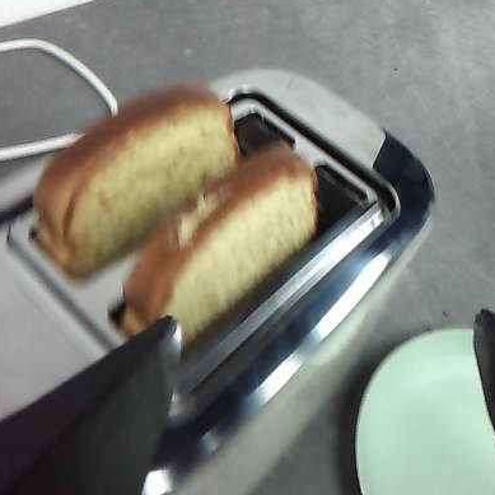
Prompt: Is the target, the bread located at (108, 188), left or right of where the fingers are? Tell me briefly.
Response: Left, that's it.

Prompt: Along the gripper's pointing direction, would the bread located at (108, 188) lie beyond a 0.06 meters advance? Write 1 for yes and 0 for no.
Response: 1

